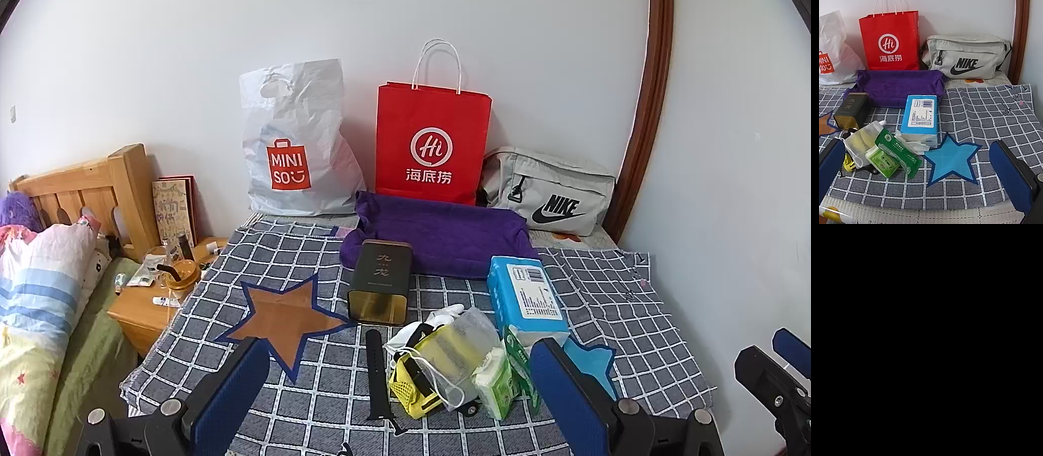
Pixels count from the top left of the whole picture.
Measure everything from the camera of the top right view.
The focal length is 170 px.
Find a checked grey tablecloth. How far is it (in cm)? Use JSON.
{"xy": [983, 113], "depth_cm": 50.8}
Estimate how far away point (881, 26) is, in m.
0.624
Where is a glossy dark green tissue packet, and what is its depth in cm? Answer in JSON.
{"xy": [899, 150], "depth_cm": 35.5}
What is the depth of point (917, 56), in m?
0.699
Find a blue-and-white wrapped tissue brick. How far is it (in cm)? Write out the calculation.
Pixel: (920, 117)
Endpoints: (902, 120), (937, 121)
Apparent span = √((937 - 902)² + (121 - 120)²) = 35 px
True span ≈ 8.9 cm
Depth = focal length × true span / apparent span = 170 × 8.9 / 35 = 43.2 cm
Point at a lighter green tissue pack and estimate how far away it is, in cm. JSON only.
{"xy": [882, 160], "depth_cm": 32.8}
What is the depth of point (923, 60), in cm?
71.8
